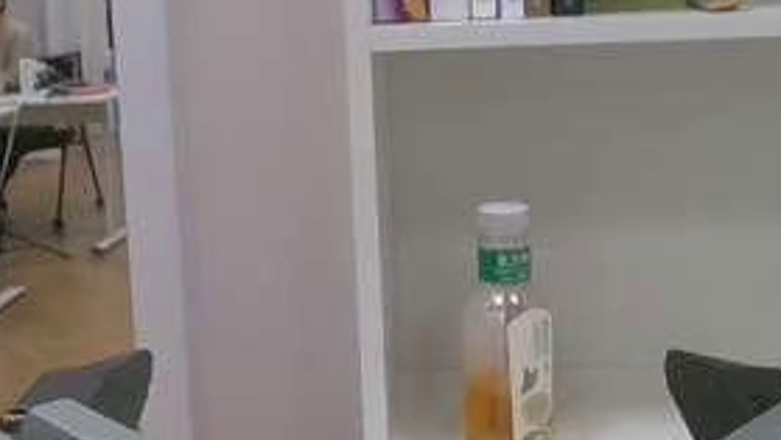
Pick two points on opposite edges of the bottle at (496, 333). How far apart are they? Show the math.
Actual size ≈ 6.3 cm
Edges: (466, 333), (550, 333)
Apparent size = 550 - 466 = 84 px
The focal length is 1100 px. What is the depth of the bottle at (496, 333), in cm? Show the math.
Distance from the camera = focal length × actual size / apparent size = 1100 × 6.3 / 84 = 82.5 cm
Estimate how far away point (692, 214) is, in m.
1.030
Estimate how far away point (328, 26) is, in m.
1.038
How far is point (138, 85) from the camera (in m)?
1.046
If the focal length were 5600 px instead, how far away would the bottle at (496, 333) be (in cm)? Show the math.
Distance from the camera = focal length × actual size / apparent size = 5600 × 6.3 / 84 = 420.0 cm
